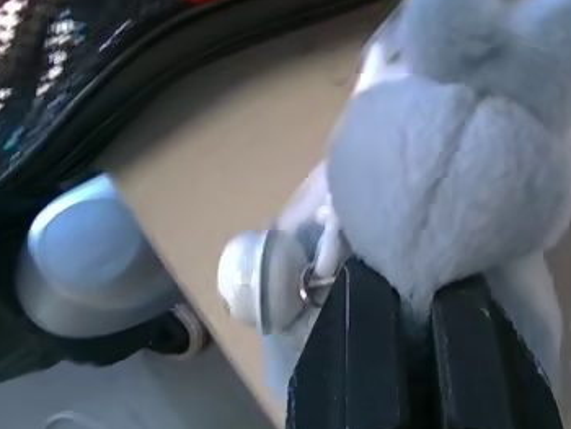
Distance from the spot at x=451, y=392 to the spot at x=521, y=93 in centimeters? 5.0 cm
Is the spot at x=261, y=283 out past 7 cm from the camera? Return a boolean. true
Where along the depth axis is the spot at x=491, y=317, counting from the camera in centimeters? 9.0 cm
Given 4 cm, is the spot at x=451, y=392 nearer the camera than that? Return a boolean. false
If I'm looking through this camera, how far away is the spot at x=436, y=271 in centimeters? 9.6 cm
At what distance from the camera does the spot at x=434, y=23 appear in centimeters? 9.9 cm
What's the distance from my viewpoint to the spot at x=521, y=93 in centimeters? 10.0 cm
